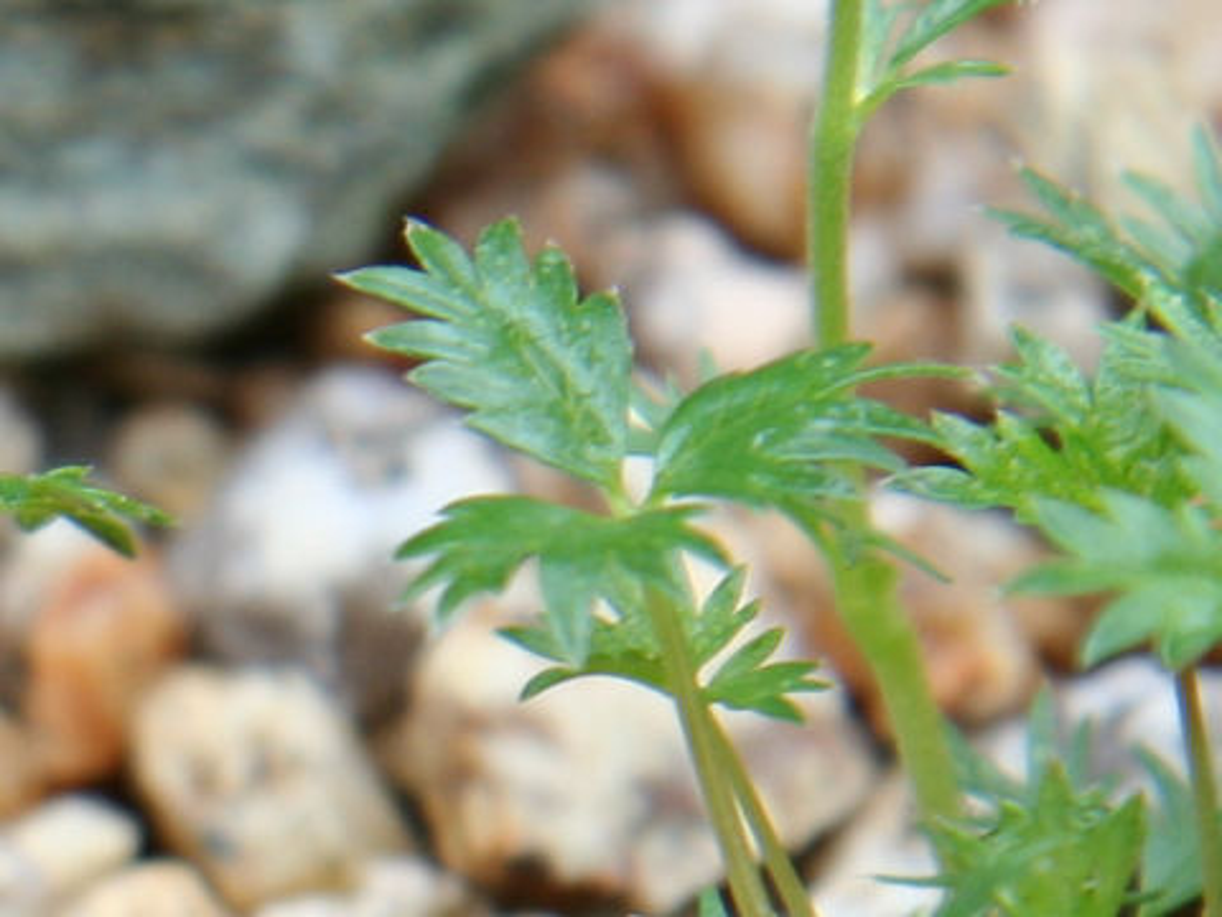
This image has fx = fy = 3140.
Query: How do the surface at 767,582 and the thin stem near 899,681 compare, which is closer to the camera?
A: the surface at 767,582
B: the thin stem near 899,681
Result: B
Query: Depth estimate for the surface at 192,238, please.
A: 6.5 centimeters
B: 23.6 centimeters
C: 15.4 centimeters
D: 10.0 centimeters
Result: B
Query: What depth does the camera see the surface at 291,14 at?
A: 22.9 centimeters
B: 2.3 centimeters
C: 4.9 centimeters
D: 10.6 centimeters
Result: A
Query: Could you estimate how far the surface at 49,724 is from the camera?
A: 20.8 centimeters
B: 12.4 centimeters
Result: A
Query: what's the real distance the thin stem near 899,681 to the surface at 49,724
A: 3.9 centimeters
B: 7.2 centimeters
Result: B
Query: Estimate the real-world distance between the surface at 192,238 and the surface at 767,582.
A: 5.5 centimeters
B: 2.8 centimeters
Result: A
